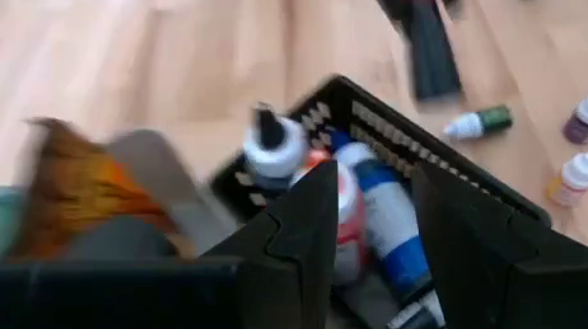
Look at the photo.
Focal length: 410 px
**Looking at this frame, should the TCP go left to align with the small white-capped bottle at (575, 178)?**
no

**How long is a straight line from the fingertips to the black basket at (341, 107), in cm?**
roughly 17.7 centimetres

**Where along the depth axis is the small white-capped bottle at (575, 178), counting from the camera, in cm?**
roughly 24.1 centimetres

